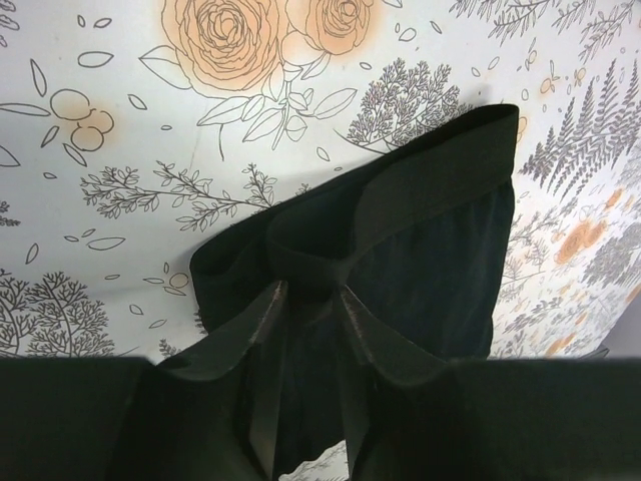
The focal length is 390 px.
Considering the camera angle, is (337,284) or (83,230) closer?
(83,230)

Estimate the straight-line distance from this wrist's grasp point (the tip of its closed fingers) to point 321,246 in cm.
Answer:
2.8

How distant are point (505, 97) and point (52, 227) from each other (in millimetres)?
212

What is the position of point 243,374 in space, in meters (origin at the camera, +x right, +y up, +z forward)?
(-0.012, -0.023, 0.069)

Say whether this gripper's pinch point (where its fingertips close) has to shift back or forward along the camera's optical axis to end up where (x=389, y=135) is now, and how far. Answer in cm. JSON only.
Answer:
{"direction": "forward", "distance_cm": 2.5}

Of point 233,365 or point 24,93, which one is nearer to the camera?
point 233,365

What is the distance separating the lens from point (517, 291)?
34.6 centimetres

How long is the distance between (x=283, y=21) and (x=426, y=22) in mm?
64

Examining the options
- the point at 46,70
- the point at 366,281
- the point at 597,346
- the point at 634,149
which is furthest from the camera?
the point at 597,346

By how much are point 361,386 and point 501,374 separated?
0.150 feet

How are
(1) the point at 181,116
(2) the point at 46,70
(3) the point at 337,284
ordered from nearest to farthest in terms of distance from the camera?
(2) the point at 46,70
(1) the point at 181,116
(3) the point at 337,284

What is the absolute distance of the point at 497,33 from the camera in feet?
0.585

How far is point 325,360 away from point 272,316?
4.88 inches

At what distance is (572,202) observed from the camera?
0.315m

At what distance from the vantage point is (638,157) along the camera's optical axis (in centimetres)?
34.3

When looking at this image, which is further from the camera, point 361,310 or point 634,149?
point 634,149

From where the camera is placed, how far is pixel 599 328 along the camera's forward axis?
600mm

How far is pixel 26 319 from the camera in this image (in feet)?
0.427

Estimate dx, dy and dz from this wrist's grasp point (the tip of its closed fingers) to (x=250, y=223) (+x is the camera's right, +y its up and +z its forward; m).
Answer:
(-0.023, 0.026, 0.008)

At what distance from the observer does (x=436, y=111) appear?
183 millimetres

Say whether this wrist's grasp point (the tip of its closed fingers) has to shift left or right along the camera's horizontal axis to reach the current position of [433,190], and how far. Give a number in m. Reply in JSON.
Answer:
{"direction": "right", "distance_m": 0.060}

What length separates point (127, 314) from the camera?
150 millimetres

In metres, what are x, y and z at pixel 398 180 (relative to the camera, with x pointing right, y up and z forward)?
(0.039, 0.029, 0.179)

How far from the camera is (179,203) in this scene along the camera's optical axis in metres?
0.139

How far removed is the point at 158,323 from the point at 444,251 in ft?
0.502

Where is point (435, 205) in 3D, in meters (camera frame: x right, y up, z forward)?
(0.062, 0.019, 0.198)
